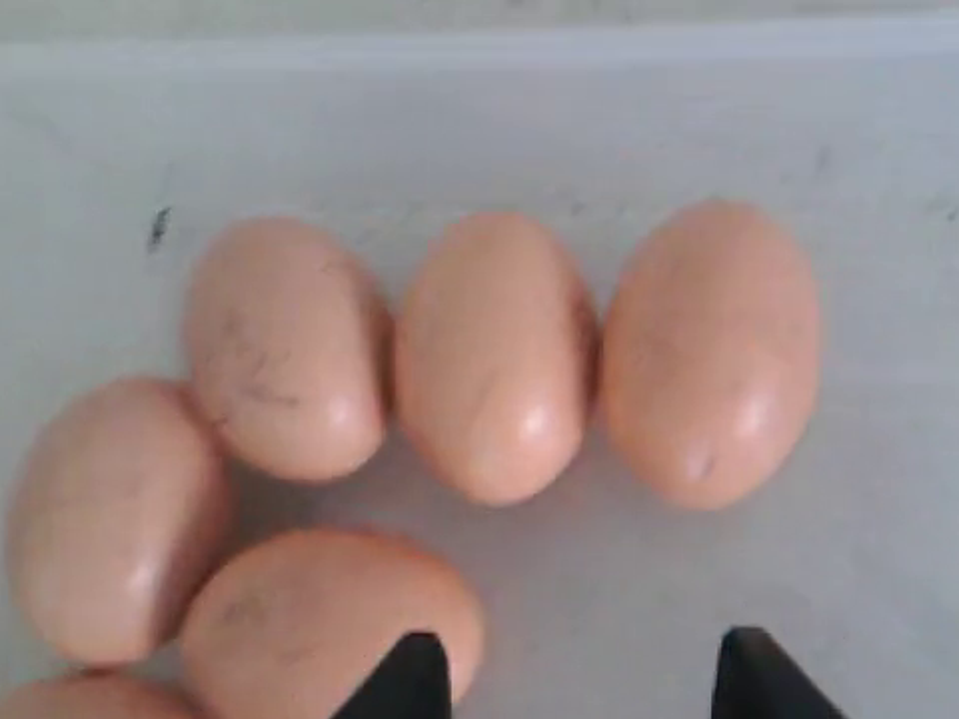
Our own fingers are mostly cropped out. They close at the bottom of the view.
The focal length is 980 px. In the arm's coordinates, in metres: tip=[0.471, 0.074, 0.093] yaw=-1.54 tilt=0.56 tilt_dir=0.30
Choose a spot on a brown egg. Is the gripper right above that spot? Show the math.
Brown egg: at (710, 364)
Spot straight below the gripper: (644, 666)
Error right in the picture ≈ 0.015 m
Error up in the picture ≈ 0.056 m
Picture right, in the arm's axes = (cos(yaw), sin(yaw)) = (cos(-1.54), sin(-1.54)) = (0.031, -1.000)
Picture up, in the arm's axes = (-sin(yaw), cos(yaw)) = (1.000, 0.031)
Move = error right · picture right + error up · picture up = 0.015 · (0.031, -1.000) + 0.056 · (1.000, 0.031) = (0.056, -0.013) m
New position = tip + move = (0.471, 0.074) + (0.056, -0.013) = (0.527, 0.061) m
Distance to move = √(0.056² + (-0.013)²) = 0.057 m
Lined up (within 0.02 m)? 0.057 ≥ 0.02, so no
